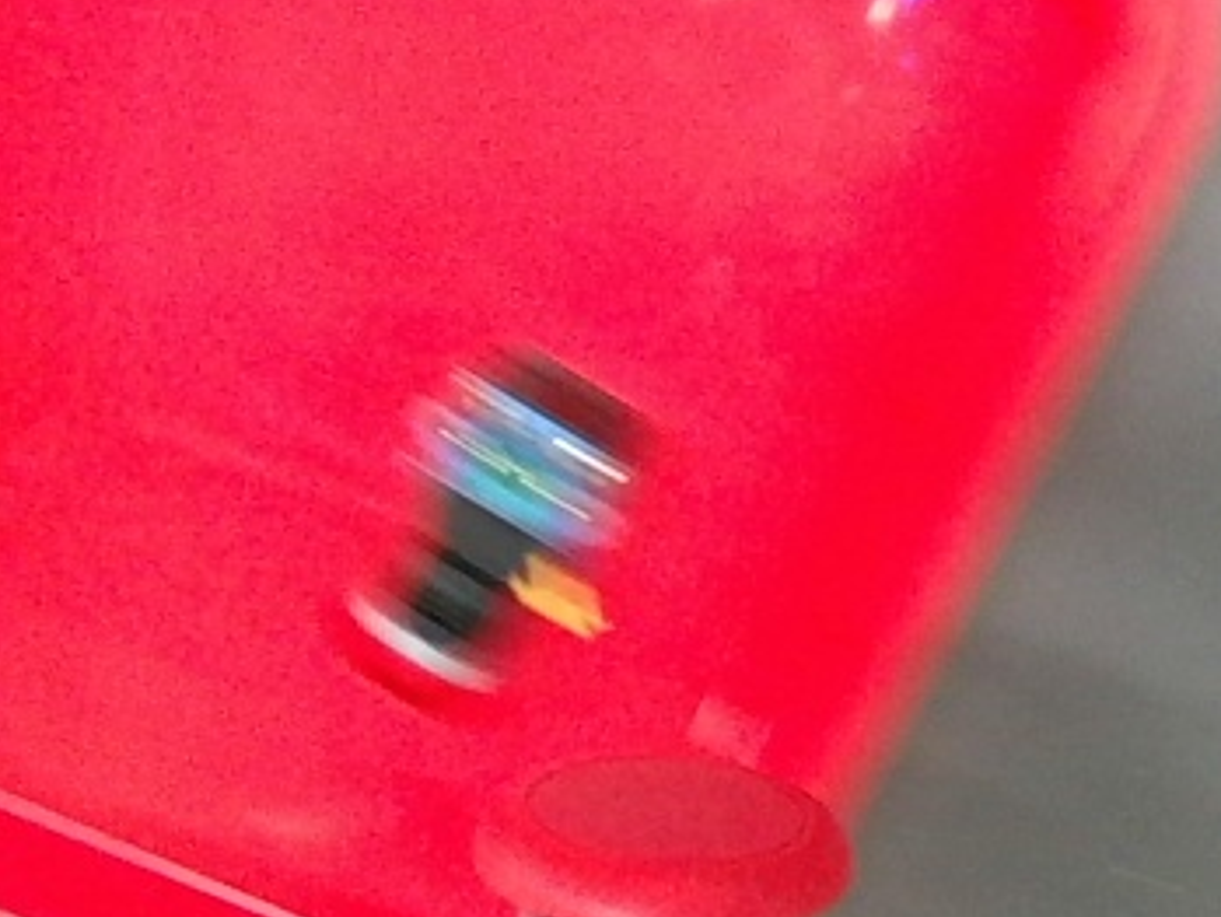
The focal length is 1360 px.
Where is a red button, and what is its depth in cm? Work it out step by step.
Pixel: (659, 852)
Opposite edges: (485, 864), (848, 844)
Apparent size = √((848 - 485)² + (864 - 844)²) = 364 px
Real size ≈ 3.9 cm
Depth = focal length × real size / apparent size = 1360 × 3.9 / 364 = 14.6 cm
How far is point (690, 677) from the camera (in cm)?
31.9
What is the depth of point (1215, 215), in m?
0.258
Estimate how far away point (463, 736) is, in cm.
33.7
